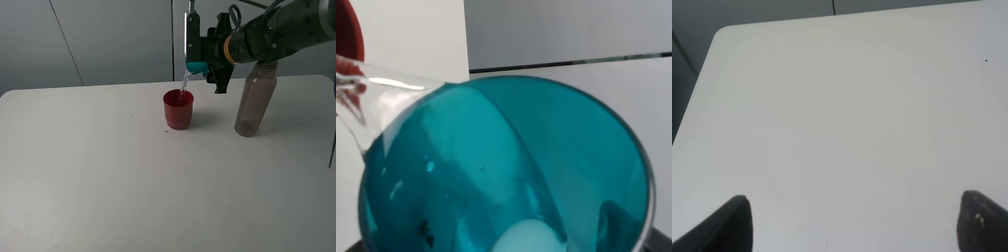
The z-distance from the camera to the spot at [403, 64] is 298 mm.
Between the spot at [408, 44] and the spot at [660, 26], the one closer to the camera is the spot at [408, 44].
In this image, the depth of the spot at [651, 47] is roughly 356 mm.
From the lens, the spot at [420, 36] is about 312 mm away.
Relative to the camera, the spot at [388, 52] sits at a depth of 284 mm.
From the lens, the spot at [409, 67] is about 304 mm away.
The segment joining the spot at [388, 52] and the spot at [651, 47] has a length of 275 mm.
